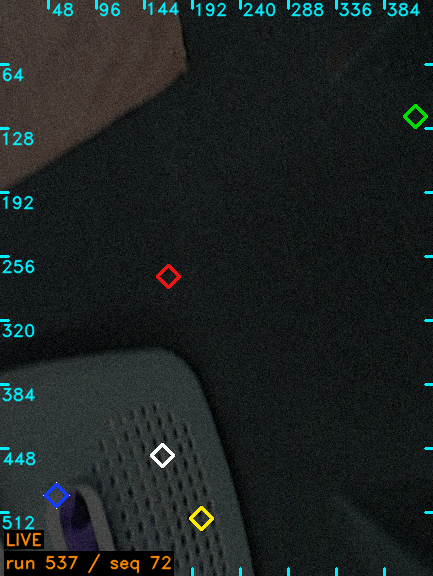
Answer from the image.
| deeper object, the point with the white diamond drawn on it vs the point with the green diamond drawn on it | the point with the white diamond drawn on it |
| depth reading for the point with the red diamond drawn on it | 48.9 centimeters |
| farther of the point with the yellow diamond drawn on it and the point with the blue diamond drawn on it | the point with the yellow diamond drawn on it |
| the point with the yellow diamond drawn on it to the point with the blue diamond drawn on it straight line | 11.6 centimeters |
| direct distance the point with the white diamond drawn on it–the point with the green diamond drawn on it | 24.4 centimeters |
